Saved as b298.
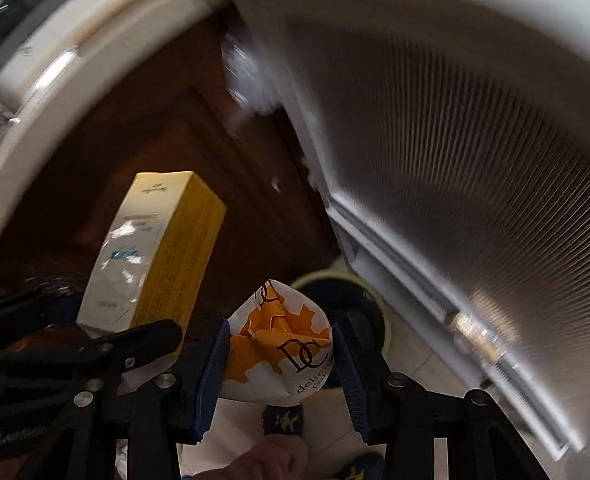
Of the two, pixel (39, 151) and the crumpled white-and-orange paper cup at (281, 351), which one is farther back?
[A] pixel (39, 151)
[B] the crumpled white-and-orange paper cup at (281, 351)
A
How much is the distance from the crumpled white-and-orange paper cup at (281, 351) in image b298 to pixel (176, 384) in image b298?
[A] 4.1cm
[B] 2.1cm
A
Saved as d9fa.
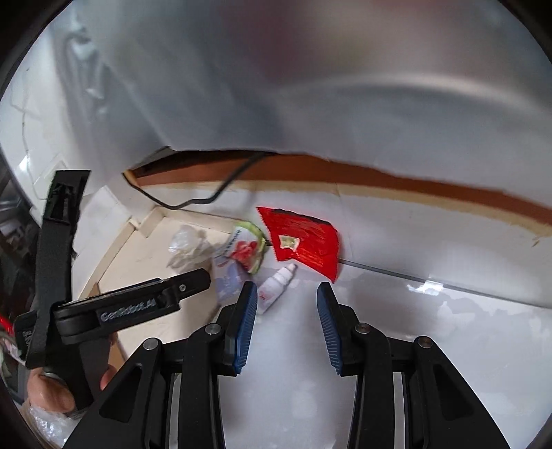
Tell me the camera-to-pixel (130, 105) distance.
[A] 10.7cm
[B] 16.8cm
B
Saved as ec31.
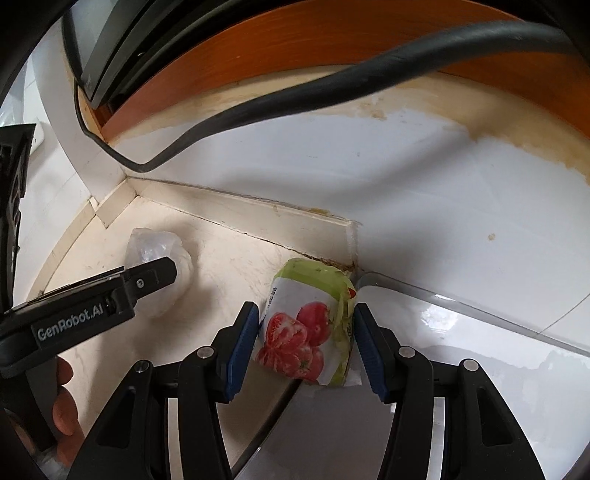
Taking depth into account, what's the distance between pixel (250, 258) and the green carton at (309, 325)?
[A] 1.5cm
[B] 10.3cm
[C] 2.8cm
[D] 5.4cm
B
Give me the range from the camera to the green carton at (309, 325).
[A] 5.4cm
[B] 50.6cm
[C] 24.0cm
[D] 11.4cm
D
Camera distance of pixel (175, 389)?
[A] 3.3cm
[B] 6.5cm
B
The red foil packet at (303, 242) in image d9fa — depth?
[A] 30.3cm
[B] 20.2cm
A
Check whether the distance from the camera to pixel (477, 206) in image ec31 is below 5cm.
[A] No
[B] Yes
A
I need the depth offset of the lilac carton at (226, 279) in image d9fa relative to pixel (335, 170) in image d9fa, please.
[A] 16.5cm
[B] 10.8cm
B
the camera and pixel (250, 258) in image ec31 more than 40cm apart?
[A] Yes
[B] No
B
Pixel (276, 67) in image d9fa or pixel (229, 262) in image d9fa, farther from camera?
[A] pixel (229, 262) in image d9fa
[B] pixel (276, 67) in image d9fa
A
